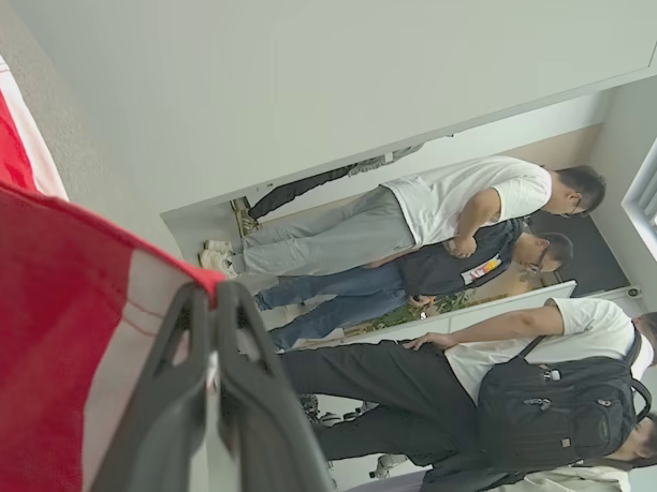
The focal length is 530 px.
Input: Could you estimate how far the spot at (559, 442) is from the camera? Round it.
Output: 160 centimetres
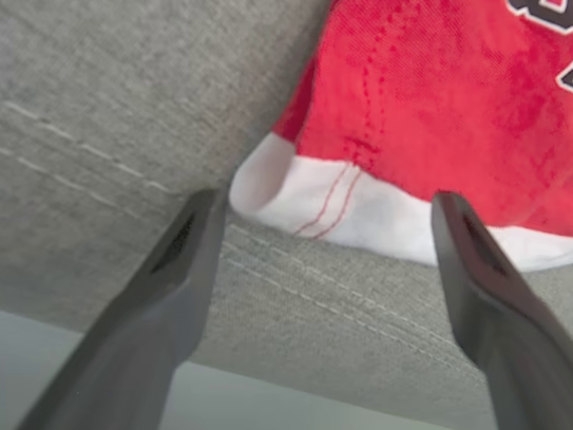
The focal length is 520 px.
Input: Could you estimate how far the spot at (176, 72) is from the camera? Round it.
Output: 9 centimetres
